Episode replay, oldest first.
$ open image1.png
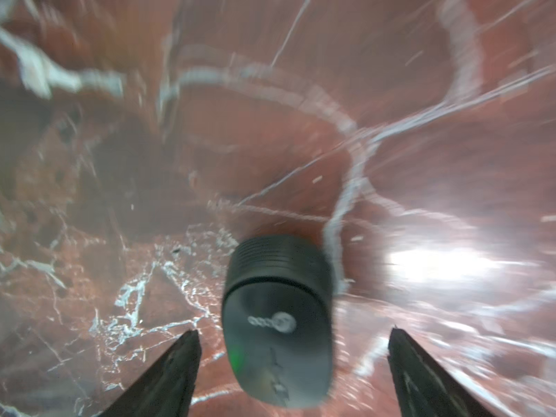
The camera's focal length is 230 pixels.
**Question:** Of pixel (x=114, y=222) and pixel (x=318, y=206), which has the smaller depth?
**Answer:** Pixel (x=318, y=206).

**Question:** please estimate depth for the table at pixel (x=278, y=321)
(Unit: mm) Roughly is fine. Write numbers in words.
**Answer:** One hundred eight millimetres.

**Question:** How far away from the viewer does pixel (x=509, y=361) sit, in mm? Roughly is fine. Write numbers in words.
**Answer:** One hundred seventeen millimetres.

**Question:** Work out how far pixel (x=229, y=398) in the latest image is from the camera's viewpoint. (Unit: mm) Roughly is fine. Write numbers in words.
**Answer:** One hundred sixty-three millimetres.

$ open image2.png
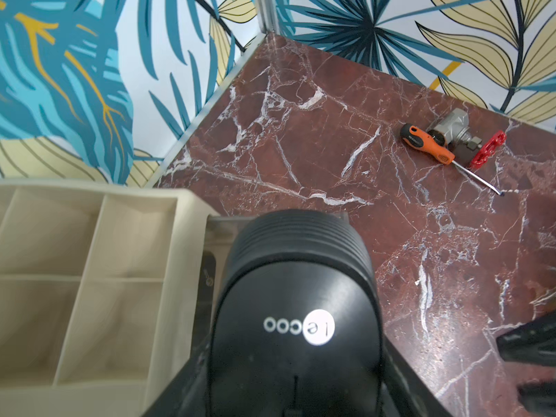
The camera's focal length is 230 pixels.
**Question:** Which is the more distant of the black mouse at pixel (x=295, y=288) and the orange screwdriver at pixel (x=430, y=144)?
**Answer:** The orange screwdriver.

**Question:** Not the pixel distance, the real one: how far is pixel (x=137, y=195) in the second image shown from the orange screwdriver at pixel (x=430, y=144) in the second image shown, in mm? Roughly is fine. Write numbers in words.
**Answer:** Four hundred forty-eight millimetres.

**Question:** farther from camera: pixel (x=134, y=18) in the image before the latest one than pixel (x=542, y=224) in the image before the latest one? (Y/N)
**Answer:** Y.

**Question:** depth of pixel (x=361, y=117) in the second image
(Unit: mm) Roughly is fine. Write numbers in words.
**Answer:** Four hundred sixty-six millimetres.

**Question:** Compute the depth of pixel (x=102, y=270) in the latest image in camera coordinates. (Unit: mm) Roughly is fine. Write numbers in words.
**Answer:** One hundred sixty-three millimetres.

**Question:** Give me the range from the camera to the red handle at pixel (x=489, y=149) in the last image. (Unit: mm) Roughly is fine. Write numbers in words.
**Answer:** Three hundred fifty-five millimetres.

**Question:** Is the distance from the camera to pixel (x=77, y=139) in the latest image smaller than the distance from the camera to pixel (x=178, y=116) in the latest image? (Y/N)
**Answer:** Y.

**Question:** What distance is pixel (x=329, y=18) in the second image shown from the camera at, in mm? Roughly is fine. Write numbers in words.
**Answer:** Five hundred nineteen millimetres.

